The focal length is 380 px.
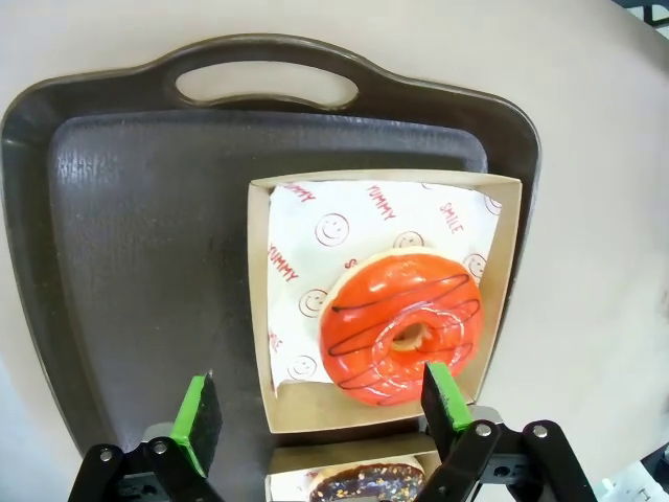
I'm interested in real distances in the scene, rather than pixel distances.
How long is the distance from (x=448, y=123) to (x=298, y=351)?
14.7 centimetres

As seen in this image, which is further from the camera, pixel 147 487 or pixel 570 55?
pixel 570 55

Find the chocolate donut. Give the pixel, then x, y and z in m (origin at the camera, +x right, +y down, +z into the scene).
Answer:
[366,484], at (0.028, 0.162, 0.239)

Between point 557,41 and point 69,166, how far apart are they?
30.4cm

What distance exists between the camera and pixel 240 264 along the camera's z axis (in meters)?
0.21

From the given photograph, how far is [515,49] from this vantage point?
7.26 inches

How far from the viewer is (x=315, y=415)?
0.692 ft

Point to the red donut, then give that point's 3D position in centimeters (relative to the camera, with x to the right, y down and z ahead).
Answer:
[402,327], at (3.6, 3.3, 17.8)

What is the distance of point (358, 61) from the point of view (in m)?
0.15

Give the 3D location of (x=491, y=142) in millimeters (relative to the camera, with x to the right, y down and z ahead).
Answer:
(93, -66, 195)

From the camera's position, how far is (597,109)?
20.5cm

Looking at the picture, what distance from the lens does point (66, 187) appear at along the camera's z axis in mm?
172

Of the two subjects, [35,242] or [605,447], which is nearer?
[35,242]

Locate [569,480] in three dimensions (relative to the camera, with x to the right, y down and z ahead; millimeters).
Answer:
(58, 54, 67)

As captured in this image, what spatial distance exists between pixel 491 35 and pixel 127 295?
26.2 cm

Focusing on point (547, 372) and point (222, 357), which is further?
point (547, 372)

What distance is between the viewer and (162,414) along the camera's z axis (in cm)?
23.3

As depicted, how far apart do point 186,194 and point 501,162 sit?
17.5cm

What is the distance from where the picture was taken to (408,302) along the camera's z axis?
0.569 ft
